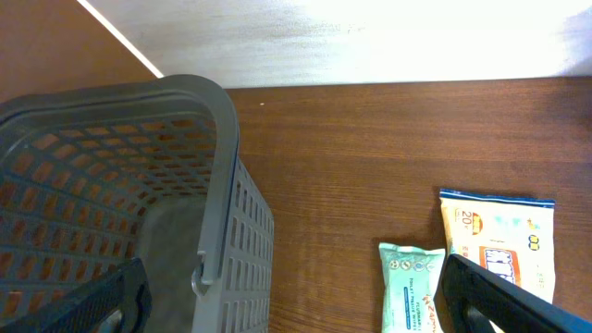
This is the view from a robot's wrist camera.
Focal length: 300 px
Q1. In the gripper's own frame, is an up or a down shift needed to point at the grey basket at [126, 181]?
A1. Down

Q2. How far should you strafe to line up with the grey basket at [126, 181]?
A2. Left 25.6 centimetres

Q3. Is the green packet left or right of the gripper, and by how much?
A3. Right 15.3 centimetres

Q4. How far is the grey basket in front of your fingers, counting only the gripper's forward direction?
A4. Around 32.0 centimetres

